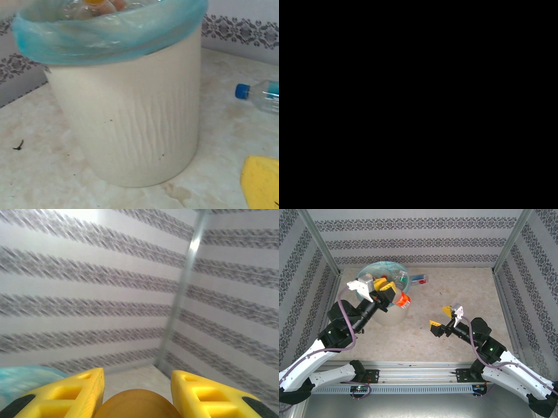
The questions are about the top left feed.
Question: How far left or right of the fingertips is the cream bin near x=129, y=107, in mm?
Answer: Roughly 25 mm right.

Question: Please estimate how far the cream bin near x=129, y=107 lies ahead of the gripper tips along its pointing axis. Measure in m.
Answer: 0.208 m or so.

